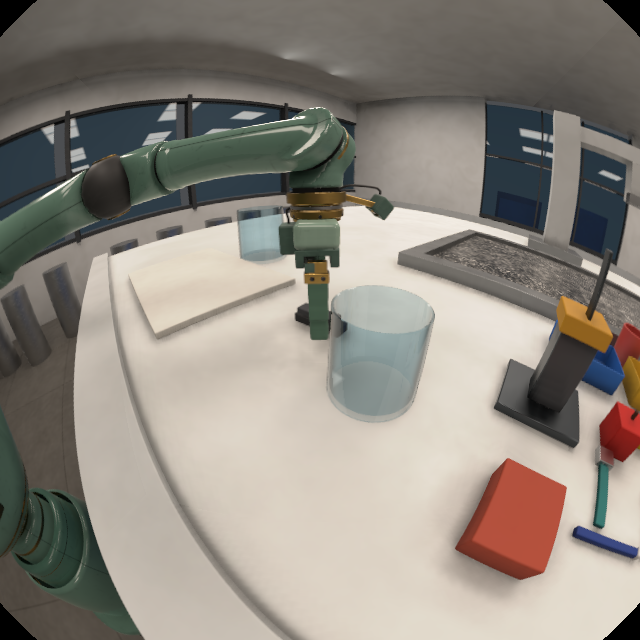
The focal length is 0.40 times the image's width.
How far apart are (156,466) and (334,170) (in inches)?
12.98

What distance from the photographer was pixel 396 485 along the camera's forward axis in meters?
0.171

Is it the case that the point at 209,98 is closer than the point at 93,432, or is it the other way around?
the point at 93,432

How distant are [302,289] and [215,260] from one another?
1.017 feet

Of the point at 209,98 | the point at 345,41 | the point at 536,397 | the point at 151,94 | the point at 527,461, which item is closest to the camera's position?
the point at 527,461

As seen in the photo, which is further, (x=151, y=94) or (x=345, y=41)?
(x=151, y=94)

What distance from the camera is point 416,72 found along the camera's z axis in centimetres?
251.5

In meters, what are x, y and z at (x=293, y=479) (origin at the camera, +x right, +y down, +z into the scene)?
(-0.021, 0.128, 0.179)

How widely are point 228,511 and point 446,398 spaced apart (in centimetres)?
23.8

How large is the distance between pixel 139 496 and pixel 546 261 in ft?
4.465

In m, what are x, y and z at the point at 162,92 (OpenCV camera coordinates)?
(-2.183, -3.153, 2.076)

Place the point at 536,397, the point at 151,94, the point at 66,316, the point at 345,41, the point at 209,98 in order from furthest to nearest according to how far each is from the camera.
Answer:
the point at 209,98 > the point at 151,94 > the point at 345,41 > the point at 66,316 > the point at 536,397

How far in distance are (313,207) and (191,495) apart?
0.296 m

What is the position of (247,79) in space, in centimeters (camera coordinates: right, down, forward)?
(-118.7, -393.9, 278.6)

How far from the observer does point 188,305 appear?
1.368 ft

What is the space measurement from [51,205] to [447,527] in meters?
0.543

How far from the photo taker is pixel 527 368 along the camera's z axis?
26.1 centimetres

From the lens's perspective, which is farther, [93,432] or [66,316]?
[66,316]

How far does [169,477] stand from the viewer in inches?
6.55

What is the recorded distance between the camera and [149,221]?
9.420 ft

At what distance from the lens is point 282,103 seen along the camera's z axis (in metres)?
3.430

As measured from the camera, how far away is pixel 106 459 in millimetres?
148

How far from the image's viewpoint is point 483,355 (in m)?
0.310
